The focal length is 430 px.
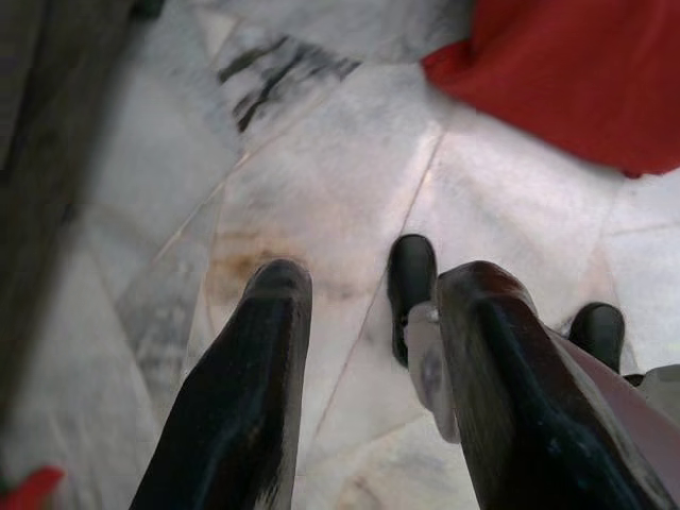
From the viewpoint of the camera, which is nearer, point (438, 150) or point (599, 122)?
point (599, 122)

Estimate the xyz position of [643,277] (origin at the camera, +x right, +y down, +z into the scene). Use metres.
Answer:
(0.422, 0.034, 0.604)

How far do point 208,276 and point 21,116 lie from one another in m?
0.292

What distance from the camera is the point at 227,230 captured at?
24.80 inches

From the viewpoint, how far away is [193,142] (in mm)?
629

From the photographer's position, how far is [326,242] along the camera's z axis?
2.044 ft

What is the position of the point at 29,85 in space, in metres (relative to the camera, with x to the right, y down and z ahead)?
(-0.318, -0.170, 0.432)

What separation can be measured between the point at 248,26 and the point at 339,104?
0.582 feet

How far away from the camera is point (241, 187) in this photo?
627 mm

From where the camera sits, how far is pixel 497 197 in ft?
2.001

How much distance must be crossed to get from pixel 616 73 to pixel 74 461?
87.6 centimetres

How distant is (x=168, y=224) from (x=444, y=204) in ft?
1.325

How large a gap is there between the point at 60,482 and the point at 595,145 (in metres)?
0.902

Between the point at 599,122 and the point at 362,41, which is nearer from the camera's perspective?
the point at 599,122

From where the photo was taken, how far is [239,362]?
63mm

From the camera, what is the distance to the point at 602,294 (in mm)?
605

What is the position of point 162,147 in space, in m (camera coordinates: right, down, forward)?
(-0.269, -0.157, 0.631)

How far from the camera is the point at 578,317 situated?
605 millimetres

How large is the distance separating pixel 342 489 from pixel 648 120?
2.038 ft

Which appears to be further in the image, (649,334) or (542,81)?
(649,334)

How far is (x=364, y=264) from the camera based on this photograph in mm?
621
